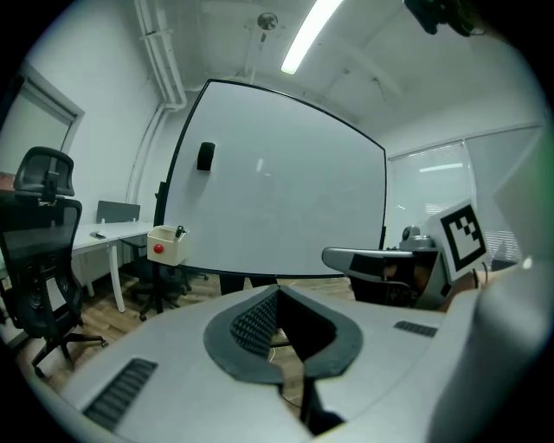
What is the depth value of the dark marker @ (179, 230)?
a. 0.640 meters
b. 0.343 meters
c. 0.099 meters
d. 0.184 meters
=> b
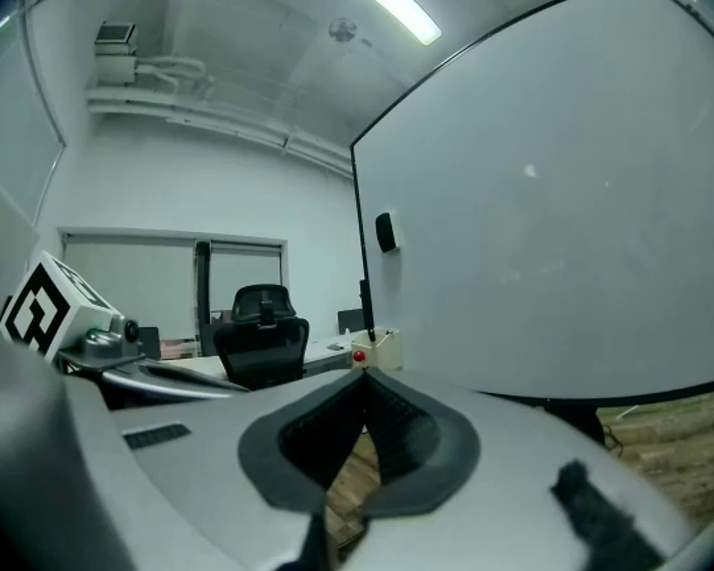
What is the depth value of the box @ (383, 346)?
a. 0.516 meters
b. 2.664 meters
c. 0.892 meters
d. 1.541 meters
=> a
